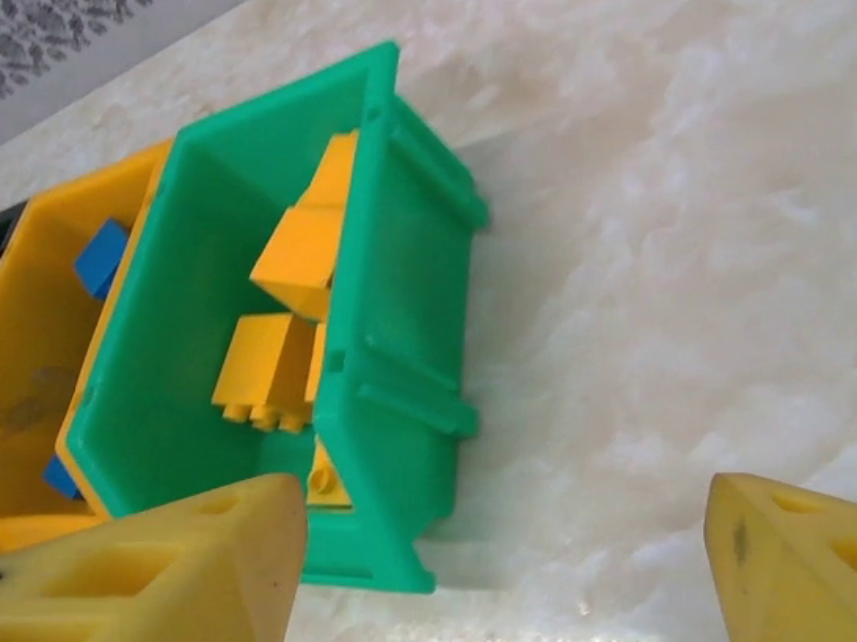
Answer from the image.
the green bin seen at (401, 360) offset from gripper (L/R) - left: 31mm
the green bin seen at (401, 360) ahead of fingertips along the approach axis - 88mm
